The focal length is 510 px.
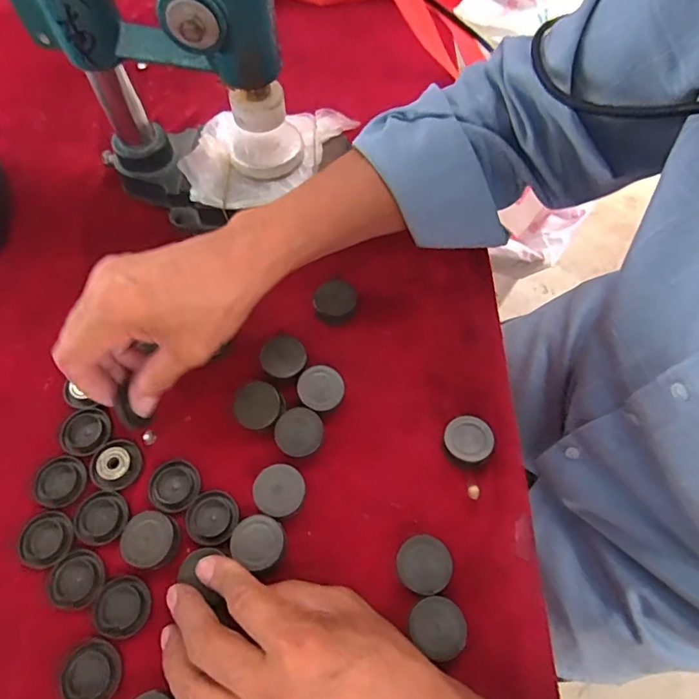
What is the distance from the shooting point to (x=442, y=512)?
1.110 feet

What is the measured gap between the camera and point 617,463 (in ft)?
1.347

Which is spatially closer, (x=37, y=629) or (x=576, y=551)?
(x=37, y=629)

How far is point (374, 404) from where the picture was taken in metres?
0.370

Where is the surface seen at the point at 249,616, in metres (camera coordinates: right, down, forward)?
(-0.050, 0.134, 0.258)

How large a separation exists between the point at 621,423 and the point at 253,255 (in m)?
0.306

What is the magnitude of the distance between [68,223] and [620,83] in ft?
1.383

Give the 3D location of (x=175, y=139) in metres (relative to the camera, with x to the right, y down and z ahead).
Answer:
(-0.151, -0.182, 0.443)

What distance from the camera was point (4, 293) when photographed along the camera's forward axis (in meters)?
0.405

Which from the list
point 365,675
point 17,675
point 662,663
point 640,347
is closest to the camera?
point 365,675

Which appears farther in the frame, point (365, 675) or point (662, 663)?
point (662, 663)

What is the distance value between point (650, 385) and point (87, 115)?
0.530 metres

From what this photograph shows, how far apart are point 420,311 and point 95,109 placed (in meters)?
0.366

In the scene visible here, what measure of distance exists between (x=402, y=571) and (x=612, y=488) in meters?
0.218

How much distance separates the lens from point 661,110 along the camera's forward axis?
23.1cm

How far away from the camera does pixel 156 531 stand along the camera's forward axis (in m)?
0.317

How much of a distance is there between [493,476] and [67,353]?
0.275 m

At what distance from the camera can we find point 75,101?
494 millimetres

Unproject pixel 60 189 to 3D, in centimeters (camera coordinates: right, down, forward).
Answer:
(-25.3, -14.0, 44.8)

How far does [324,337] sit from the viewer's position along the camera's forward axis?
394 mm

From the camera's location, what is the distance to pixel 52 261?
424mm

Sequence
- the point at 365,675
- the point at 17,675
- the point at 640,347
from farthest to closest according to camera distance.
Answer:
the point at 640,347
the point at 17,675
the point at 365,675

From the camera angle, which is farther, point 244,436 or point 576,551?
point 576,551
